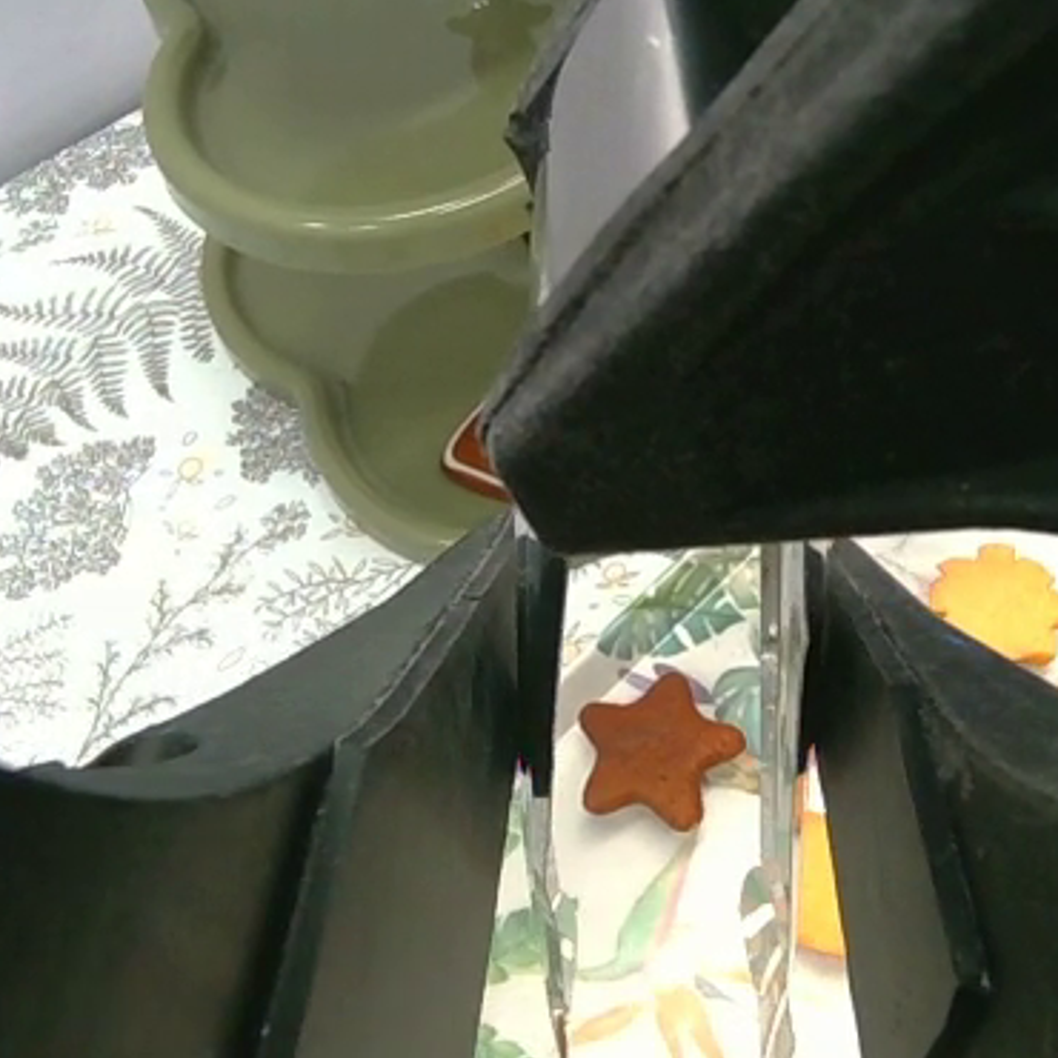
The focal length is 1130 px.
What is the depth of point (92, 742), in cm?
37.6
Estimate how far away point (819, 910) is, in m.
0.322
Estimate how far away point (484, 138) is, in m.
0.314
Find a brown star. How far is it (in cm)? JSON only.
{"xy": [659, 744], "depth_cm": 34.6}
